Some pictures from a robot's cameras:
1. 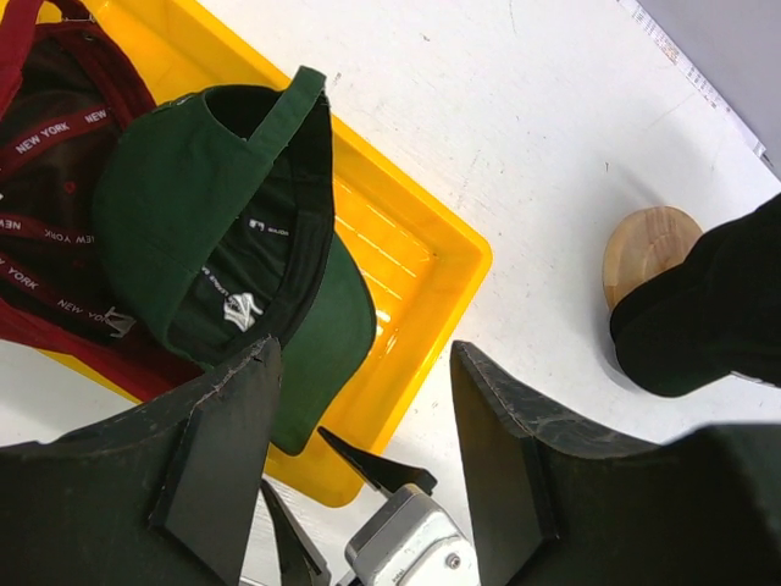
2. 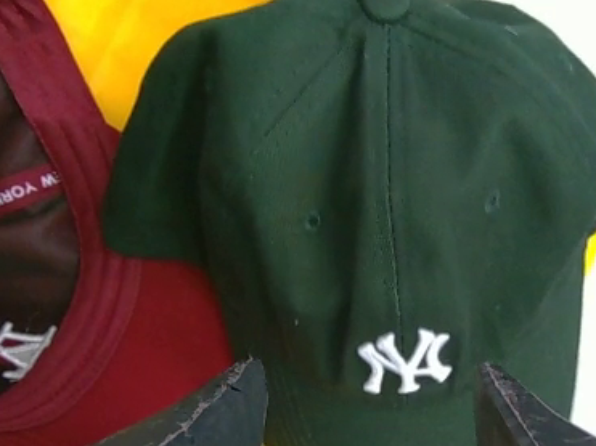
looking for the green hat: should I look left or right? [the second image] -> right
